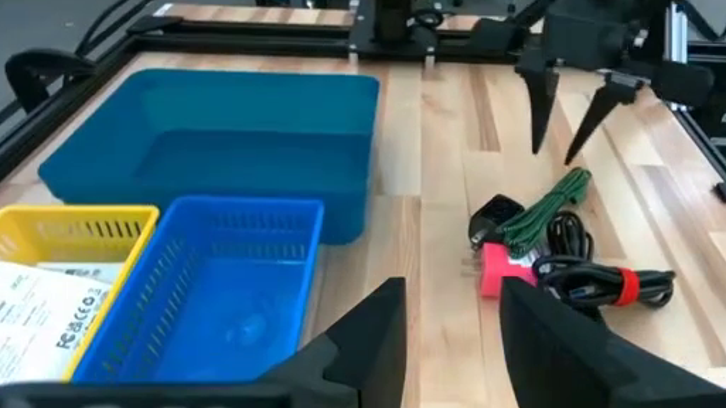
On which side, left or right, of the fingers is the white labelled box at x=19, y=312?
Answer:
left
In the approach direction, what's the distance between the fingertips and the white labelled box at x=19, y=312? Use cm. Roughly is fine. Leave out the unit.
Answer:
14
